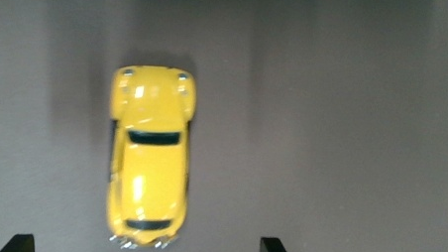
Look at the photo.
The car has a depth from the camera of 20.0 cm.
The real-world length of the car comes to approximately 10.1 cm.
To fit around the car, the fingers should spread 4.2 cm.
